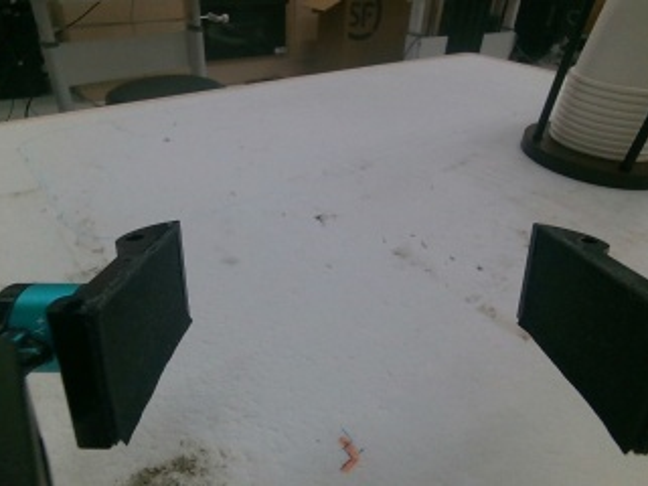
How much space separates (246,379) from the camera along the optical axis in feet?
0.513

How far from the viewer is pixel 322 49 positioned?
2.669 meters

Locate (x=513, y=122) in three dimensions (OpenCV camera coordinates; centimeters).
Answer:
(17.5, -11.2, 41.0)

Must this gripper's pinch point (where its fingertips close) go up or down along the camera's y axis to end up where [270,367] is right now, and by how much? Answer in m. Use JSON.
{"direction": "down", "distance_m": 0.038}

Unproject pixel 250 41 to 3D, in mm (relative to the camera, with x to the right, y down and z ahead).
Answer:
(-447, -1215, 2632)

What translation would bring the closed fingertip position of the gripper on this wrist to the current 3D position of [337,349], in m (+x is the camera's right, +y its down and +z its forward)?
(-0.002, 0.034, 0.056)

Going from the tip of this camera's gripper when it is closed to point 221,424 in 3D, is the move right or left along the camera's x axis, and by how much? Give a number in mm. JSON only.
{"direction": "left", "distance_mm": 40}

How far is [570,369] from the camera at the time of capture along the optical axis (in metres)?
0.090

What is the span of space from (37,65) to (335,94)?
2.168m

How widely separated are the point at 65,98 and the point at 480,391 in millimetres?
1866

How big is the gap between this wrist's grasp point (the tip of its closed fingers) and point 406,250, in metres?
0.120

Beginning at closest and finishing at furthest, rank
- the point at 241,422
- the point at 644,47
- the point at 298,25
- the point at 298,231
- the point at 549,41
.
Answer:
the point at 241,422, the point at 298,231, the point at 644,47, the point at 298,25, the point at 549,41

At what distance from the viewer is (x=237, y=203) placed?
0.847 ft

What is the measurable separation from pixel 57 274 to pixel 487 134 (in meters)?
0.335

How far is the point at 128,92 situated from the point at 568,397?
1196 mm

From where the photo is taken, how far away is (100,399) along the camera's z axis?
0.066 metres

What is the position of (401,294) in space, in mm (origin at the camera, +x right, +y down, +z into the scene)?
(35, 23, 199)

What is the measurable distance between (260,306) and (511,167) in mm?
230

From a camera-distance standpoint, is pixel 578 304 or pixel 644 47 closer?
pixel 578 304

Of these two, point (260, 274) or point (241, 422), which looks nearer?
point (241, 422)

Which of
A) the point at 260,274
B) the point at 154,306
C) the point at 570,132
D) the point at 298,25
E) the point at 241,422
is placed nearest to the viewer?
the point at 154,306

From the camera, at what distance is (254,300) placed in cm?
19.0

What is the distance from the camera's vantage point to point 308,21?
2.706 meters

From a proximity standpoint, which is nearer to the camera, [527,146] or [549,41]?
[527,146]

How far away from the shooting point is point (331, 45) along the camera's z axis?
2.549 m

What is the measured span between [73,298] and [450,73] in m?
0.570

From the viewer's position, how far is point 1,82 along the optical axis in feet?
6.433
